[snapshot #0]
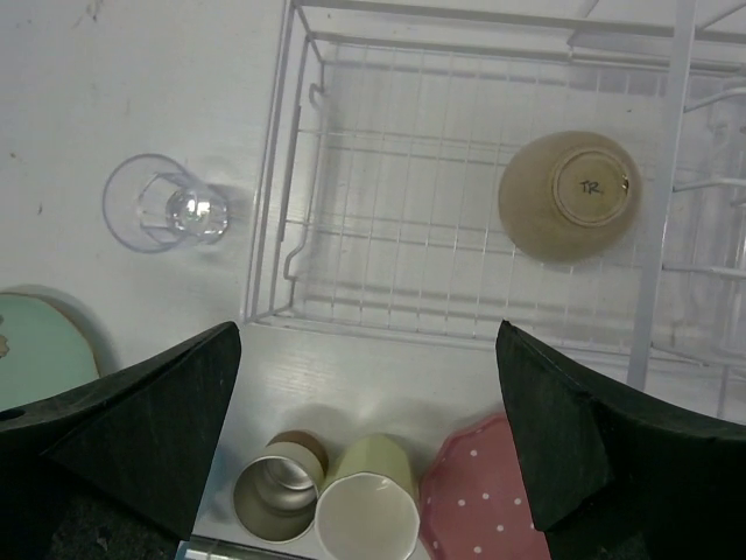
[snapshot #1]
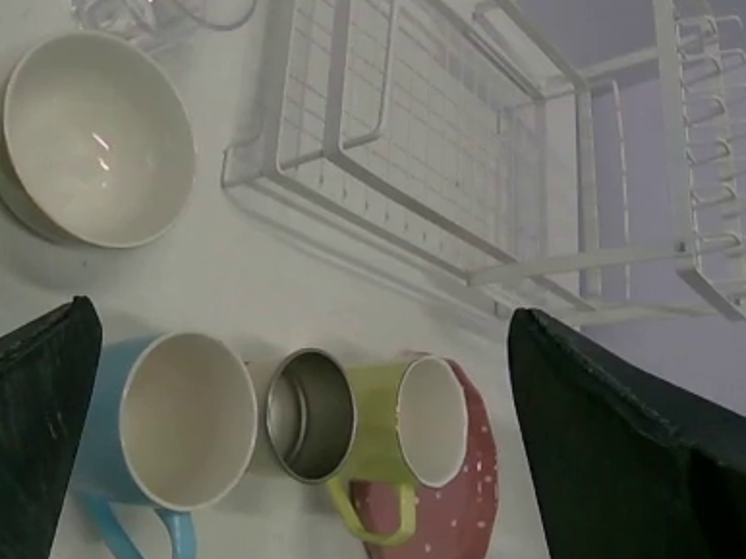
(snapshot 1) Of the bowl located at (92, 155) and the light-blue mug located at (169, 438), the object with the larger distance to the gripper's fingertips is the bowl.
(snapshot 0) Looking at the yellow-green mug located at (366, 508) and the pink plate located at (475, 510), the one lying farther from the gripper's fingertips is the pink plate.
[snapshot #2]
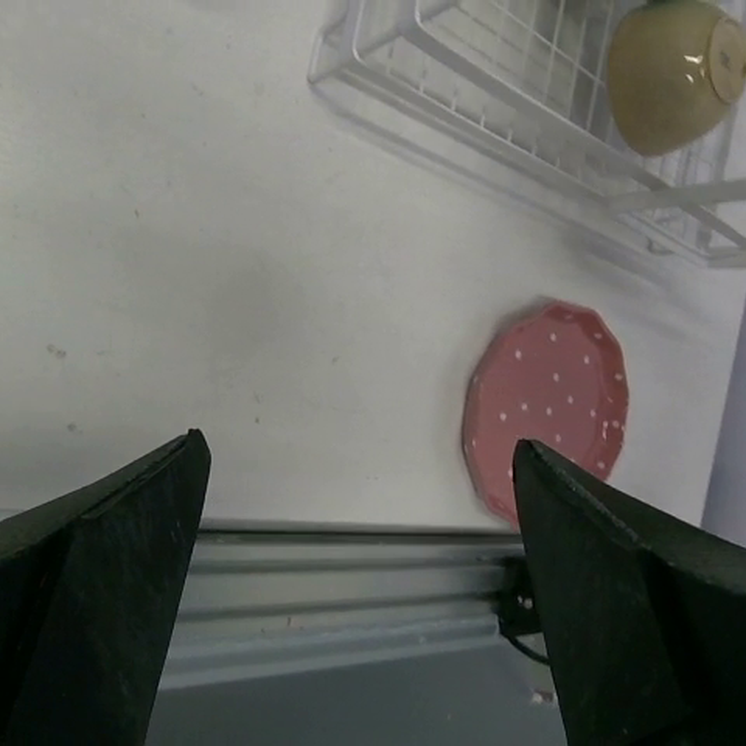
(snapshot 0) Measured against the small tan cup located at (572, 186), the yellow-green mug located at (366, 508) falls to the left in the image.
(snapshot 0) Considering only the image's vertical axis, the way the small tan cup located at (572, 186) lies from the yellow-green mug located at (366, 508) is up.
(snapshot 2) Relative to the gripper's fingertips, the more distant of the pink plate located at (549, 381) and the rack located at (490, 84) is the pink plate.
